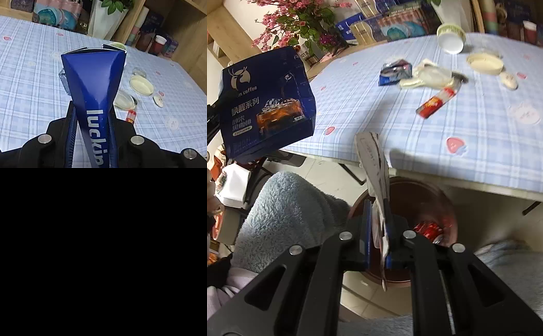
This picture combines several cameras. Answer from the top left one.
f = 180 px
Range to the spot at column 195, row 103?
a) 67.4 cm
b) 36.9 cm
a)
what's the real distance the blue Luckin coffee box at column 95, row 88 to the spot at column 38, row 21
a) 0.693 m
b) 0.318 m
a)
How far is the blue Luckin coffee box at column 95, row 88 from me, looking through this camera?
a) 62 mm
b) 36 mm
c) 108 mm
c)
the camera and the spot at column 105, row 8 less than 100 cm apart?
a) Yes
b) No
a)
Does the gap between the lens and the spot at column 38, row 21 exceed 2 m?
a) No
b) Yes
a)
